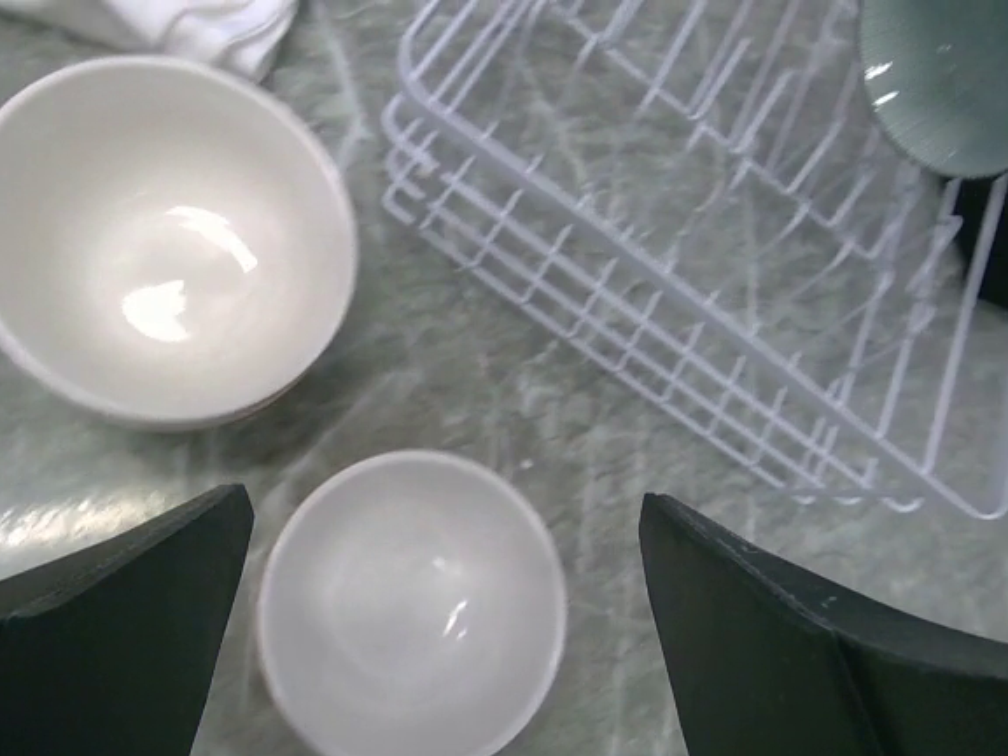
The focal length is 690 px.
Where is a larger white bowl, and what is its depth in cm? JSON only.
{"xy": [154, 237], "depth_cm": 25.9}
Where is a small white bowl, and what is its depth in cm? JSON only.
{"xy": [412, 613], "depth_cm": 29.9}
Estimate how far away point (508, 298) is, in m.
0.357
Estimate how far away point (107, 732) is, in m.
0.093
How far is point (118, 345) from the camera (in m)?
0.251
